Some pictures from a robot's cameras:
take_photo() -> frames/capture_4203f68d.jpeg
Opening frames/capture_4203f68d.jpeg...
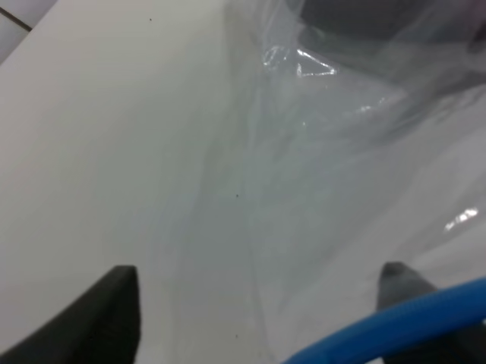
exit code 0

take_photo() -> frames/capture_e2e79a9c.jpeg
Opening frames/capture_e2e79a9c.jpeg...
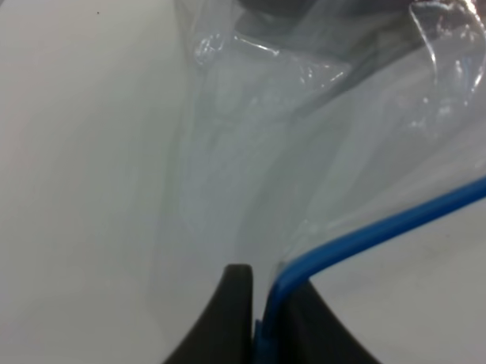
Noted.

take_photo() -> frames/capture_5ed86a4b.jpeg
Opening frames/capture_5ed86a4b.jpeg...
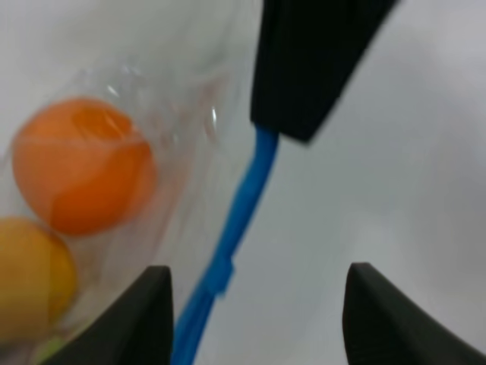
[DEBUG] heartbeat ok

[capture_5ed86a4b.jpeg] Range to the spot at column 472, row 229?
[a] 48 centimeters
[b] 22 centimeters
b

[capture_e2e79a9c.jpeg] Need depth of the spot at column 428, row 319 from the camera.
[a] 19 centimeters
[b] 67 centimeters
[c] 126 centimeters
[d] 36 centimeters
a

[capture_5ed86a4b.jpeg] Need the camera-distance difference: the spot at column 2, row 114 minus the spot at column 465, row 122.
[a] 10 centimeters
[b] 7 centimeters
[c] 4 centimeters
a

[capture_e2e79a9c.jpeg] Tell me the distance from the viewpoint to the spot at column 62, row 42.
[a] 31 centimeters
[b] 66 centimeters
a

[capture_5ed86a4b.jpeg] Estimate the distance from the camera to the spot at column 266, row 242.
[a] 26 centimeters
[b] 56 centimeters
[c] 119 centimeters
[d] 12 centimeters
a

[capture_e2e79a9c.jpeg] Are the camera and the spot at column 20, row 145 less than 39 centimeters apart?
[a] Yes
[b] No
a

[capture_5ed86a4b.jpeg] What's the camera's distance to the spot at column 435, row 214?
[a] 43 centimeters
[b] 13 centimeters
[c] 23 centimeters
c

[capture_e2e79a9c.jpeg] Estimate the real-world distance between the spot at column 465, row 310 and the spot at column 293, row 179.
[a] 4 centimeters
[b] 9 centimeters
b

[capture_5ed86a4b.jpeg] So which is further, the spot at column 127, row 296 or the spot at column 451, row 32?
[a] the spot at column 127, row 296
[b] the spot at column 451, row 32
b

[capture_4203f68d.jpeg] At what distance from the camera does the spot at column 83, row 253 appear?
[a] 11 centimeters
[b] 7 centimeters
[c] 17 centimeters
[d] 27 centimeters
d

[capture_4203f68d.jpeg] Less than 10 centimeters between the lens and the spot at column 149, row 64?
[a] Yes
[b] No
b

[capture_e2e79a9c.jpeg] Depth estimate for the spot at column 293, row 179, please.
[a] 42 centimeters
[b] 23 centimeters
b

